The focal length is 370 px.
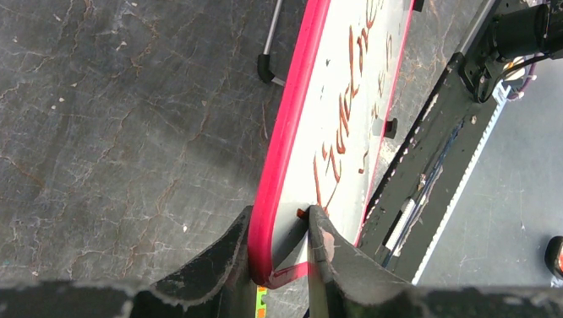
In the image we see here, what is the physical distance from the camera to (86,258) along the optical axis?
0.873 feet

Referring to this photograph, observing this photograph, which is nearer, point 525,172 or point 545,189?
point 525,172

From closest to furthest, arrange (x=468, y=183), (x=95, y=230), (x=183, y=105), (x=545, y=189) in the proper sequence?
(x=95, y=230), (x=183, y=105), (x=468, y=183), (x=545, y=189)

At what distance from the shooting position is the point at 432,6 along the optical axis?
0.459m

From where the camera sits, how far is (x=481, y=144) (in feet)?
1.708

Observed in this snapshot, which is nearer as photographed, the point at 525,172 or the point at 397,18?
the point at 397,18

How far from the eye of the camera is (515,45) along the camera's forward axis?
49.0 cm

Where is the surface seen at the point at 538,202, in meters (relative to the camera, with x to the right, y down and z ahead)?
(0.440, 0.074, 0.615)

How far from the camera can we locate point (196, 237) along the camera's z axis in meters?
0.309

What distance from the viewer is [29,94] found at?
9.72 inches

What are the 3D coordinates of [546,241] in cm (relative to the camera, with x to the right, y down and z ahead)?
(47.2, 14.8, 63.6)

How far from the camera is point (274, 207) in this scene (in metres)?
0.102

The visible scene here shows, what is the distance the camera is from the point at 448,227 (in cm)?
48.7

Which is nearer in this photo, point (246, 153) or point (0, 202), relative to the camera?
point (0, 202)

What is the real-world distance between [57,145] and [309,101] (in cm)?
21.9

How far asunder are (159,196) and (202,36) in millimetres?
136

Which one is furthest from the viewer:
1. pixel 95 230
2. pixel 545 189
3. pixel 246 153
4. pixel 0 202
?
pixel 545 189

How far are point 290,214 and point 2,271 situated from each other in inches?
9.13

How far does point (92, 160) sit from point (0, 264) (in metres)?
0.088

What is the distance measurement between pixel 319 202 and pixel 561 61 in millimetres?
716

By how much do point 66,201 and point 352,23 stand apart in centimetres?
23.0

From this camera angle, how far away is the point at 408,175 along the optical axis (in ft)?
1.457

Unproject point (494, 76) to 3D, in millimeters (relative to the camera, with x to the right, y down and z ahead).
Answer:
(305, -119, 520)
